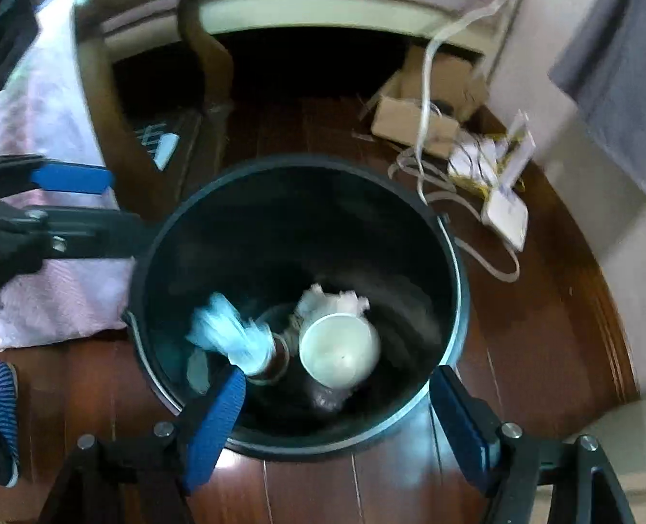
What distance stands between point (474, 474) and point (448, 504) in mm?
377

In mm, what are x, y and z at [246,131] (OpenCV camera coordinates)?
(-197, -337, 691)

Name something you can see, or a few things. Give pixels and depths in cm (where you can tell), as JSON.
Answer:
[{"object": "crumpled blue trash", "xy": [232, 335], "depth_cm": 27.4}, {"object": "bed", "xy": [305, 14]}, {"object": "bin", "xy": [454, 267], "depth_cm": 19.9}, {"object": "blurred paper cup", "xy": [339, 355]}]

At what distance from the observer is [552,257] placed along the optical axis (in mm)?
528

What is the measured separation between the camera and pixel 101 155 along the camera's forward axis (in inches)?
6.87

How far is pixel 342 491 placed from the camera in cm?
30.2

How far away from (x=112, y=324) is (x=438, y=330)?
1.298 feet

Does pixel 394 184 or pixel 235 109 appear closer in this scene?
pixel 394 184

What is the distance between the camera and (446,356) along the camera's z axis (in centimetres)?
16.1

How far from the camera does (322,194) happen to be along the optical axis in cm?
28.1

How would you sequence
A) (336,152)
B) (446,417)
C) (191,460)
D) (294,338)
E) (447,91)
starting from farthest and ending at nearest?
(447,91), (336,152), (294,338), (446,417), (191,460)

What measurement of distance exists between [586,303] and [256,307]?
65.9 centimetres

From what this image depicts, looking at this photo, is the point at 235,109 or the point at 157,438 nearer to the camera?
the point at 157,438

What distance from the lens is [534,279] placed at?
49.6 centimetres

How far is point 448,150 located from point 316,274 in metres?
0.490

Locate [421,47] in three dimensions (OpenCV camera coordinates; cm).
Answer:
(27.2, -63.7, 66.1)

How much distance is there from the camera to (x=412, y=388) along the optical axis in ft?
0.522

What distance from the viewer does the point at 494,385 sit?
384 mm
